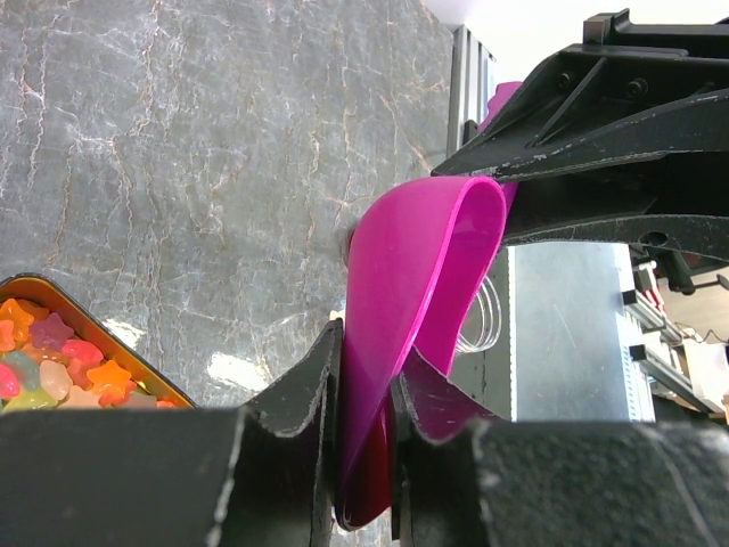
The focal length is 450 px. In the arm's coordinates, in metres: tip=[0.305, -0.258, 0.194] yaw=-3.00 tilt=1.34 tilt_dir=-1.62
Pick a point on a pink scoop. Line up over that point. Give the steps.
Pink scoop: pixel (424, 247)
Spot straight below the gripper: (185, 391)
Gap right in the picture ≈ -0.010 m (as if seen from straight overhead; perspective puts the point's pixel right of the landing spot)
Gap up in the picture ≈ 0.014 m
Picture right, in the arm's axes = (cos(yaw), sin(yaw)) = (cos(-3.00), sin(-3.00)) = (-0.990, -0.141)
Picture up, in the arm's axes = (-sin(yaw), cos(yaw)) = (0.141, -0.990)
Move = gap right · picture right + gap up · picture up = -0.010 · (-0.990, -0.141) + 0.014 · (0.141, -0.990) = (0.012, -0.012) m
Target = tip + move = (0.305, -0.258) + (0.012, -0.012) = (0.317, -0.270) m
Distance to move = √(0.012² + (-0.012)²) = 0.017 m
Lined up to begin with (within 0.02 m)? 0.017 < 0.02, so yes
